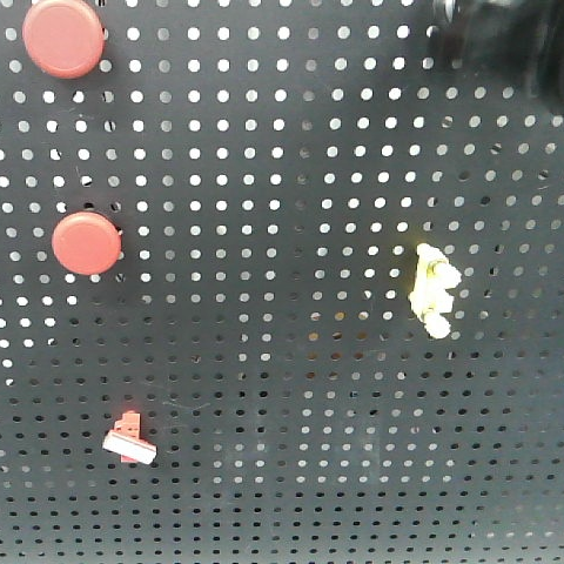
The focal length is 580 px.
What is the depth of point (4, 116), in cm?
32.1
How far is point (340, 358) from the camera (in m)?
0.395
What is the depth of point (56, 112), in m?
0.319
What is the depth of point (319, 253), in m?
0.359
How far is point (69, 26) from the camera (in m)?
0.281
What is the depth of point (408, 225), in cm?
35.6
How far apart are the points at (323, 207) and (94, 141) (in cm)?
13.9
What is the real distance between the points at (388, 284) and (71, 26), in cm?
24.1
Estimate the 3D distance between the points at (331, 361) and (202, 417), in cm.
10.1
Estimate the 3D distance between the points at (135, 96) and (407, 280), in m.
0.203
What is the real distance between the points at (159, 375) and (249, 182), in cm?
14.7
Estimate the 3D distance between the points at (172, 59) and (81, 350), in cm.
19.3
